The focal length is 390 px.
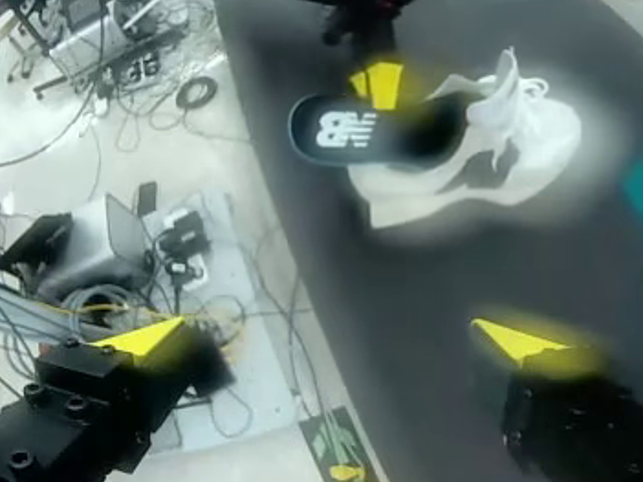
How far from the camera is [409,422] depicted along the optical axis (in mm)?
343

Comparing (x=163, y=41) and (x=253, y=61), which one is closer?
(x=253, y=61)

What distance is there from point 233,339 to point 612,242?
0.95 m

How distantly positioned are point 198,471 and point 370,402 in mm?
960

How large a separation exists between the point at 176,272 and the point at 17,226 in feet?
3.90

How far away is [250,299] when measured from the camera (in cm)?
110.7

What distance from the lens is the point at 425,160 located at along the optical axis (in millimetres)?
341

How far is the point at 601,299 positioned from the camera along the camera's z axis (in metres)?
0.34

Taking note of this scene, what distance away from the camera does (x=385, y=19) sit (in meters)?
0.29

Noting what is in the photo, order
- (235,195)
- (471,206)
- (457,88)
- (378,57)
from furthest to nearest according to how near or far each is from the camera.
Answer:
(235,195) → (471,206) → (457,88) → (378,57)

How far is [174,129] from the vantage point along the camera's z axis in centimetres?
151.6

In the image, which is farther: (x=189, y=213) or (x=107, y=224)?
(x=189, y=213)

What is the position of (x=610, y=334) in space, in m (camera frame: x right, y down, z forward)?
(0.309, 0.115, 0.326)

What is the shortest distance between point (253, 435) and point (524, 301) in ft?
2.83

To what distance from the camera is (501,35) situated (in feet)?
1.60

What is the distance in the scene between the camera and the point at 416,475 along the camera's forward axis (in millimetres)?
322

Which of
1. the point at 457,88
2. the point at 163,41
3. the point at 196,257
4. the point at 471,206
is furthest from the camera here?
the point at 163,41

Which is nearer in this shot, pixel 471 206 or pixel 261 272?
pixel 471 206

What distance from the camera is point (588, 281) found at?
0.35m

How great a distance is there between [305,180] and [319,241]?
0.08 m

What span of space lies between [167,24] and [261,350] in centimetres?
172.6

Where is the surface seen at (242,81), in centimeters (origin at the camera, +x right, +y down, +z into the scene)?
(-11.9, -23.3, 53.2)

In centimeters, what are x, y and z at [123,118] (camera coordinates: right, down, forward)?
(-95.6, -55.4, 161.2)
